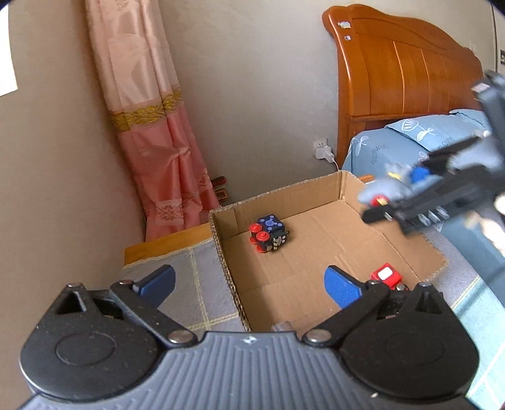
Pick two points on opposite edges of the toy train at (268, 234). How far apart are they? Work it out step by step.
Physical span ≈ 5.4 cm
Edges: (257, 220), (278, 247)
Apparent span = sqrt((278 - 257)^2 + (247 - 220)^2) = 34 px
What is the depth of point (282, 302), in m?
0.28
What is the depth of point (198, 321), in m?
0.28
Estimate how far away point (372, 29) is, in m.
0.73
